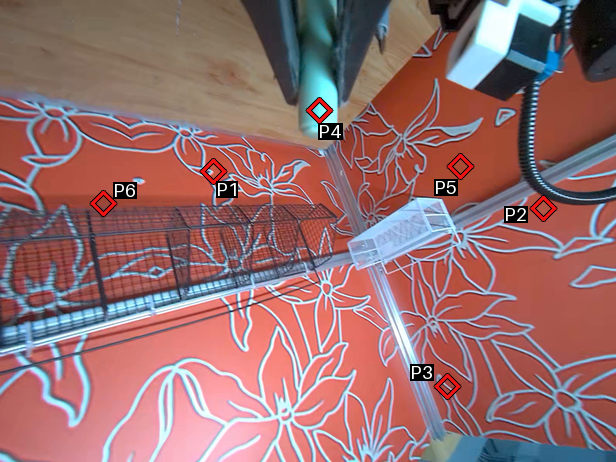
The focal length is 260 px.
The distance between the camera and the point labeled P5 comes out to 26.3 inches.
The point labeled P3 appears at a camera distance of 28.9 inches.
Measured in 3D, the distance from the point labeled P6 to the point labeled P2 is 35.5 inches.
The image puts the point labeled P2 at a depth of 21.5 inches.
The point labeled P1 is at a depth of 26.7 inches.
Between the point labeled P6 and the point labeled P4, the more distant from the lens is the point labeled P6.
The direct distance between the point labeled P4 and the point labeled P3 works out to 35.3 inches.
